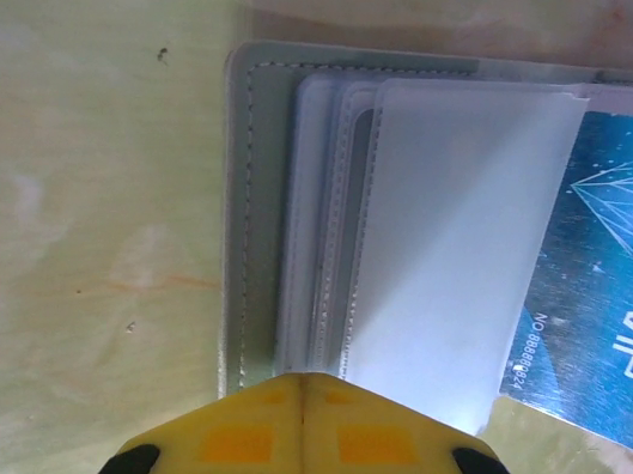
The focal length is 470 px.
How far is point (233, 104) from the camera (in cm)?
7.9
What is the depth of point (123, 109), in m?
0.07
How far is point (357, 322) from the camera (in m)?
0.10
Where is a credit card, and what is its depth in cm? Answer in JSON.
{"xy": [610, 281], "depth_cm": 11.4}
